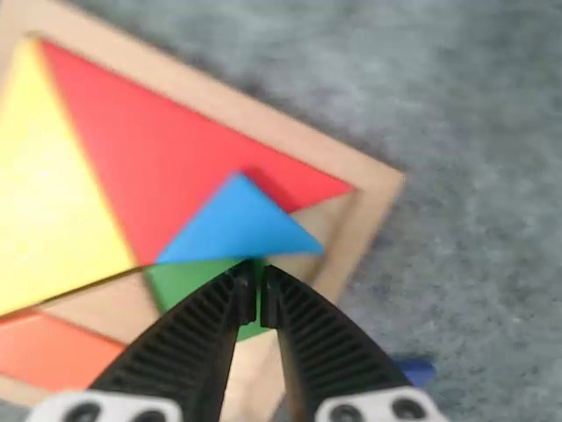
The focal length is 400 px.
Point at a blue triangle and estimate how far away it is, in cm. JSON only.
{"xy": [237, 224], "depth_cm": 12.3}
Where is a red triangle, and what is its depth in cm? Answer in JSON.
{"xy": [167, 149], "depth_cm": 11.9}
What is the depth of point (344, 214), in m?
0.130
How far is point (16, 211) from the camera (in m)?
0.121
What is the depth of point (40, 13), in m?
0.107
